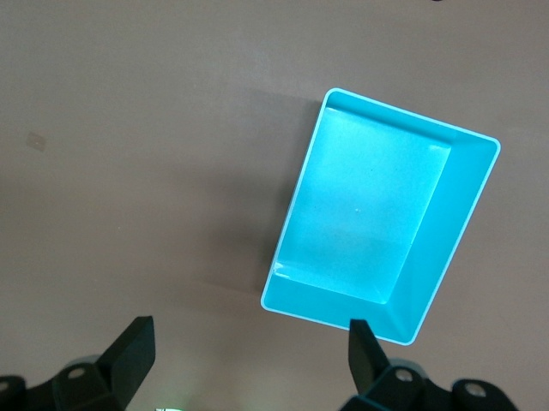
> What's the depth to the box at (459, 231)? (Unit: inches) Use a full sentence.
The box at (459, 231) lies at roughly 18.3 inches from the camera.
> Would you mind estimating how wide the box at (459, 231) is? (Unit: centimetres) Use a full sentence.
For the box at (459, 231), the width is 25.2 centimetres.
